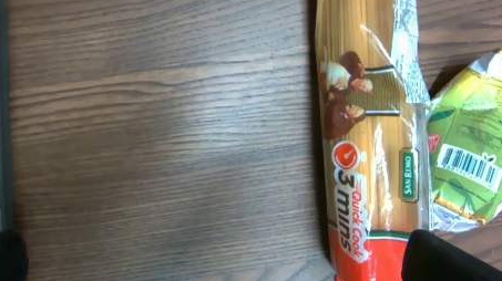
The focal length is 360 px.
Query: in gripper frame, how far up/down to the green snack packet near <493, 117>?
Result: Down: 2.9 centimetres.
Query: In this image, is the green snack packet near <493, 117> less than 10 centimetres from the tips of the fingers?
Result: No.
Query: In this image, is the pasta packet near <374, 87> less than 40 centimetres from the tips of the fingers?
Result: Yes.
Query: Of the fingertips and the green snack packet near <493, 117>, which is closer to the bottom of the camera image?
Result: The fingertips.
